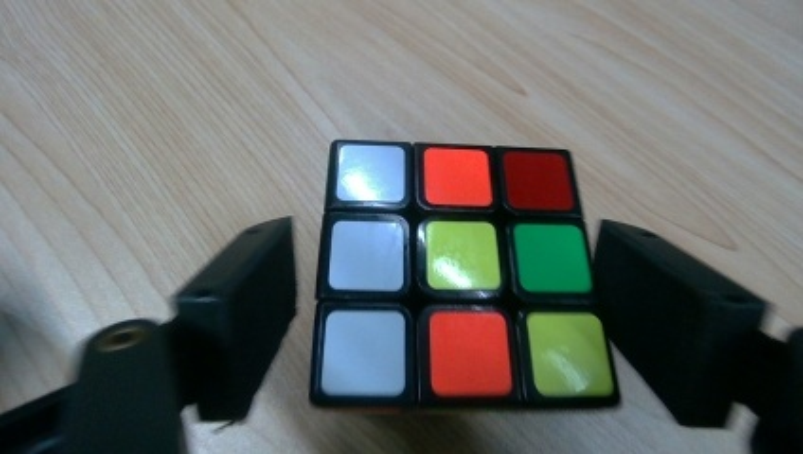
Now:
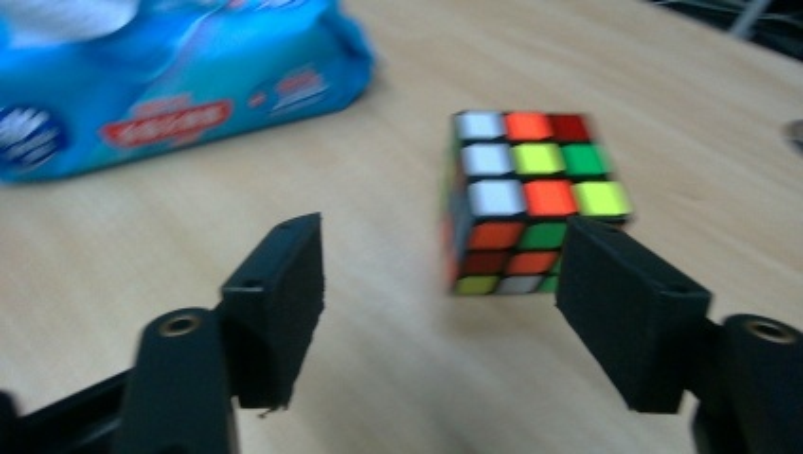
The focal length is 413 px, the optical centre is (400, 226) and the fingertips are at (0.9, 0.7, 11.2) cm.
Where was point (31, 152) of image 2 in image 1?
out of view
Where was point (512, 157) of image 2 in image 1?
[412, 249]
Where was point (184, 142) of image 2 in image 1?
out of view
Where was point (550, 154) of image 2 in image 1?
[479, 249]
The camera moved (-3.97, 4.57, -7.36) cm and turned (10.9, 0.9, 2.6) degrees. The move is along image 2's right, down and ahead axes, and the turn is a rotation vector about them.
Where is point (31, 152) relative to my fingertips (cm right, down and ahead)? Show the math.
In image 1: out of view, so can't triangulate
Depth by eye ≈ 18.4 cm
Right of the camera ≈ -16.6 cm
Down from the camera ≈ -3.3 cm
Offset = (right, down, depth) − fingertips = (-16.6, -3.3, 18.4) − (0.9, 0.7, 11.2) = (-17.5, -4.0, 7.2) cm
Between the fingers? no
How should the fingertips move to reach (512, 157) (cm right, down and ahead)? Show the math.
In image 1: (412, 249)
Lens distortion: small
Corrected for the turn = (412, 249) rotated by (-10.9, -0.9, -2.6) degrees = (409, 329)
Disparity in y = 329 − 157 = 172 px
Pixels from centre = 329 − 226 = 103 px
Depth = (focal length × move down − pixels from centre × move ahead) / disparity = (413 × 4.57 − 103 × (-7.36)) / 172 = (1887.41 − (-758.08)) / 172 = 2645.49 / 172 = 15.4 cm
Right of the camera = (x − centre x) × depth / focal length = (512 − 400) × 15.4 / 413 = 4.2 cm
Down from the camera = (y − centre y) × depth / focal length = (157 − 226) × 15.4 / 413 = -2.6 cm
Offset = (right, down, depth) − fingertips = (4.2, -2.6, 15.4) − (0.9, 0.7, 11.2) = (3.3, -3.3, 4.2) cm
Between the fingers? no
